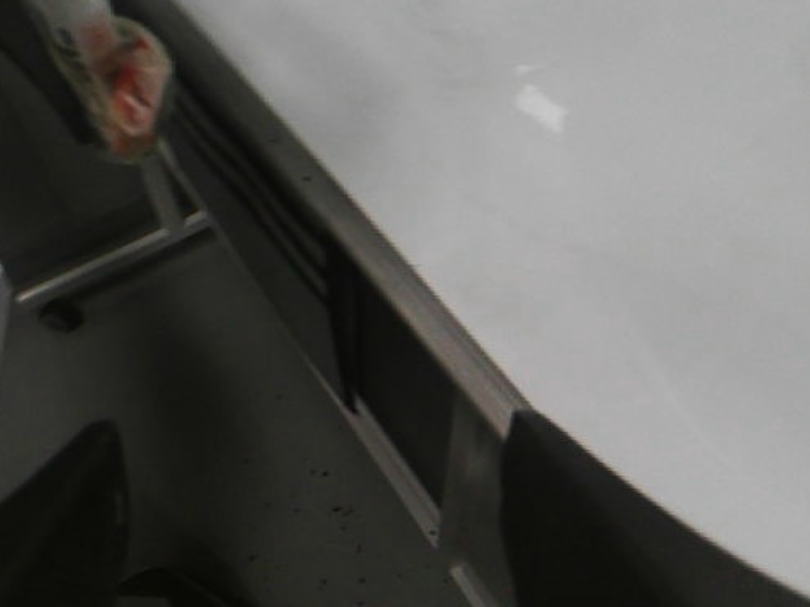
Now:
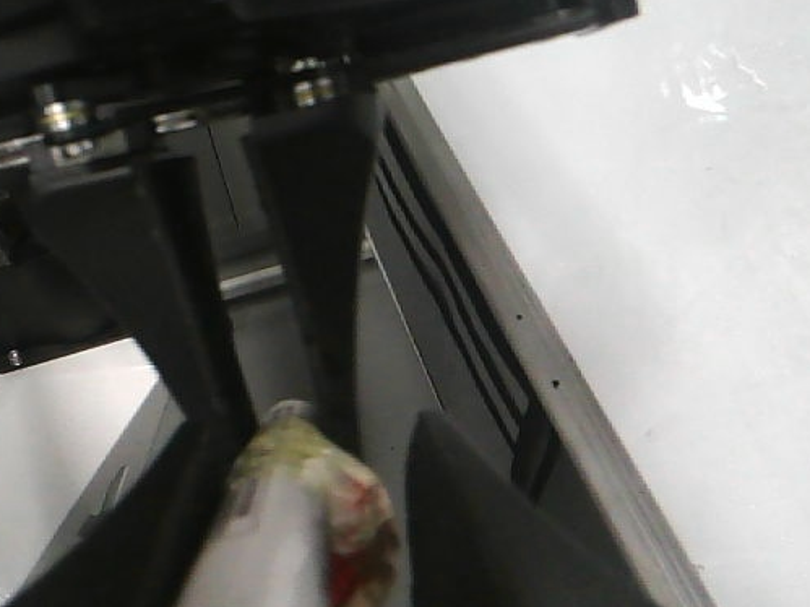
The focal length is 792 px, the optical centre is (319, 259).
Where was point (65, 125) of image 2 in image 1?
out of view
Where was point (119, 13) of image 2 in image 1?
moved
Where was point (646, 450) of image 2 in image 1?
[377, 198]
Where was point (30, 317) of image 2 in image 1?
out of view
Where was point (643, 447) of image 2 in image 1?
[374, 197]
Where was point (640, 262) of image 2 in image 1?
[354, 65]
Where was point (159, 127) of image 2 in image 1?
moved
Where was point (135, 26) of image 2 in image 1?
moved
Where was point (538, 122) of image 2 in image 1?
out of view
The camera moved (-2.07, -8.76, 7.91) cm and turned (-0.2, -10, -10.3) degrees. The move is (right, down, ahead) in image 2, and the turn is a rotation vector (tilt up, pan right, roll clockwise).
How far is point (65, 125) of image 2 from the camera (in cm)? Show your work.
Same point in image 1: out of view, so can't triangulate
Depth ≈ 11.7 cm
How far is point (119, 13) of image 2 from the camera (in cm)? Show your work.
Same point in image 1: it moved, so can't triangulate
Depth ≈ 10.6 cm
